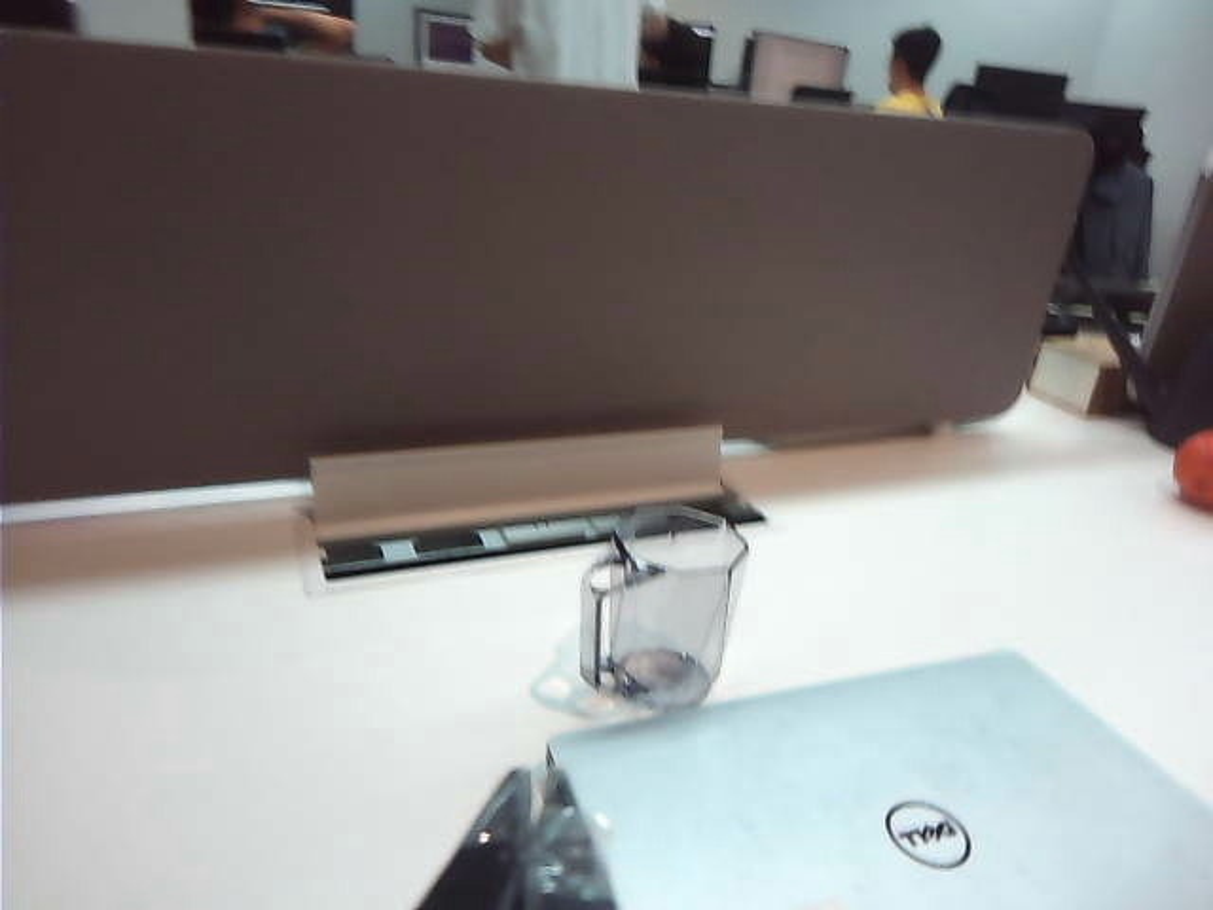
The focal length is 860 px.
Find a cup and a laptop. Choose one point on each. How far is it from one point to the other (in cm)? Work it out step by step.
Cup: pixel (658, 598), depth: about 48.0 cm
Laptop: pixel (950, 785), depth: about 45.6 cm
Offset across the image: about 18.0 cm
Depth offset = 48.0 - 45.6 = 2.4 cm
Total distance = sqrt(offset across the image^2 + depth offset^2) = sqrt(18.0^2 + 2.4^2) = 18.2 cm
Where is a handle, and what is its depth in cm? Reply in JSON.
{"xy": [596, 598], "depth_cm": 47.8}
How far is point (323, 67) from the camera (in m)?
0.571
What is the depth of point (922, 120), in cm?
76.5
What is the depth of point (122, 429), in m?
0.641
